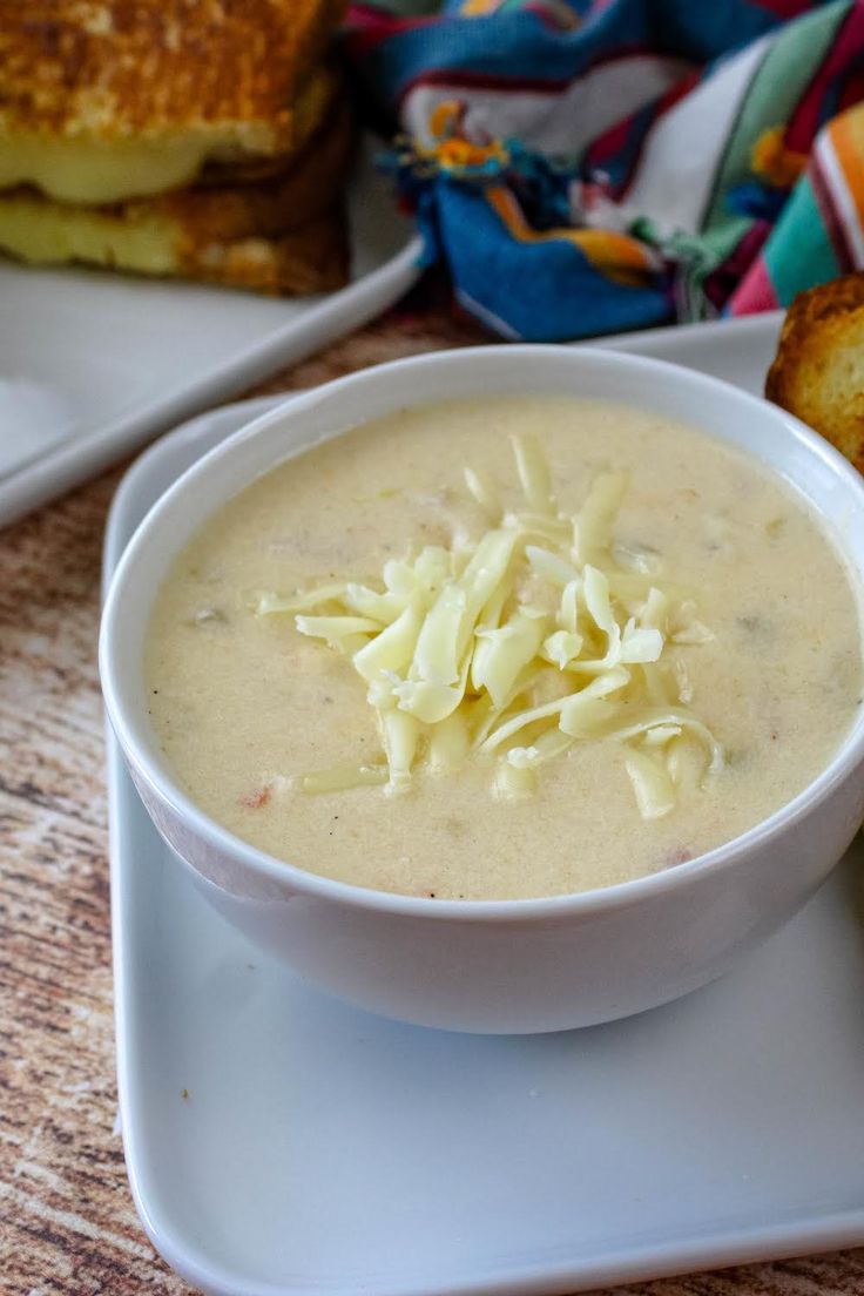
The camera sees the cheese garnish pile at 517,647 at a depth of 37 centimetres.
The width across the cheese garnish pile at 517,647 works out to 7 centimetres.
